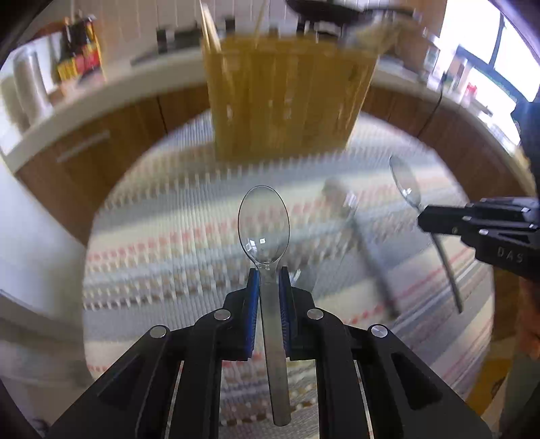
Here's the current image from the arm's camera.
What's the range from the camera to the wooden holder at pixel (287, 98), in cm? 18.3 cm
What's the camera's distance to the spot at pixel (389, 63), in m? 0.413 m
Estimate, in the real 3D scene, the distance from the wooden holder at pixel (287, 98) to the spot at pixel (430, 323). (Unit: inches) 11.4 in
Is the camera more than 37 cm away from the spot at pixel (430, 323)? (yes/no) no
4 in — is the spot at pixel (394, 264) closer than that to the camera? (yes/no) no
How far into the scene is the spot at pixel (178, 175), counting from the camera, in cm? 23.8 cm
